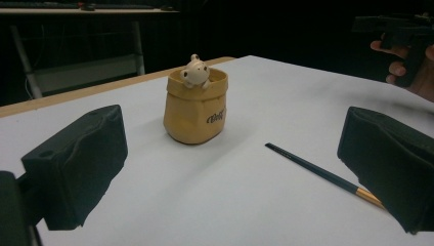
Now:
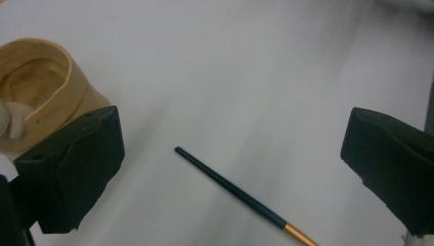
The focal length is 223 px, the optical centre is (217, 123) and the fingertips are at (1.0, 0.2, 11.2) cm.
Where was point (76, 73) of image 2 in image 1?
[226, 81]
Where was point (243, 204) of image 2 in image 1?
[318, 176]
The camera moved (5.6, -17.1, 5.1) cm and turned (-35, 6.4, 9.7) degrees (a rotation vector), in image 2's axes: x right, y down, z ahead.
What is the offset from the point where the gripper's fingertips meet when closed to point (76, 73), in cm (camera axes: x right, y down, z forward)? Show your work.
Match in image 1: (226, 81)
Lens distortion: small
Without the rotation = (226, 81) rotated by (35, -6.4, -9.7) degrees = (173, -104)
Parallax in y = -104 - 73 = -177 px
Pixels from centre = -104 - 123 = -227 px
Depth = (focal length * move down - pixels from centre * move ahead) / parallax = (223 * (-17.1) - (-227) * 5.1) / (-177) = (-3813.3 - (-1157.7)) / (-177) = -2655.6 / (-177) = 15.0 cm
Right of the camera = (x - centre x) * depth / focal length = (76 - 217) * 15.0 / 223 = -9.5 cm
Down from the camera = (y - centre y) * depth / focal length = (73 - 123) * 15.0 / 223 = -3.4 cm
Offset = (right, down, depth) - fingertips = (-9.5, -3.4, 15.0) - (1.0, 0.2, 11.2) = (-10.5, -3.6, 3.8) cm
Between the fingers? no
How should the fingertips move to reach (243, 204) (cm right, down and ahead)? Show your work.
Match in image 1: (318, 176)
Lens distortion: small
Without the rotation = (318, 176) rotated by (35, -6.4, -9.7) degrees = (290, 19)
Parallax in y = 19 - 204 = -185 px
Pixels from centre = 19 - 123 = -104 px
Depth = (focal length * move down - pixels from centre * move ahead) / parallax = (223 * (-17.1) - (-104) * 5.1) / (-185) = (-3813.3 - (-530.4)) / (-185) = -3282.9 / (-185) = 17.7 cm
Right of the camera = (x - centre x) * depth / focal length = (243 - 217) * 17.7 / 223 = 2.1 cm
Down from the camera = (y - centre y) * depth / focal length = (204 - 123) * 17.7 / 223 = 6.4 cm
Offset = (right, down, depth) - fingertips = (2.1, 6.4, 17.7) - (1.0, 0.2, 11.2) = (1.1, 6.2, 6.5) cm
Between the fingers? no
